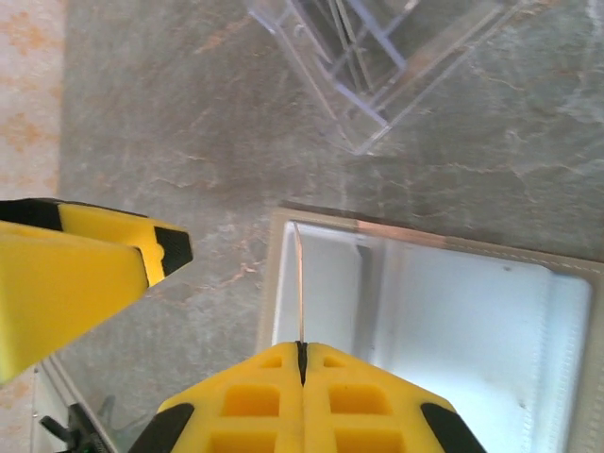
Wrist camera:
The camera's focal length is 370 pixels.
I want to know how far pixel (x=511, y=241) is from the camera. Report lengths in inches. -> 5.2
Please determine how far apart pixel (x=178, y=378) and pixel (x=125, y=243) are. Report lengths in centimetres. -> 17.7
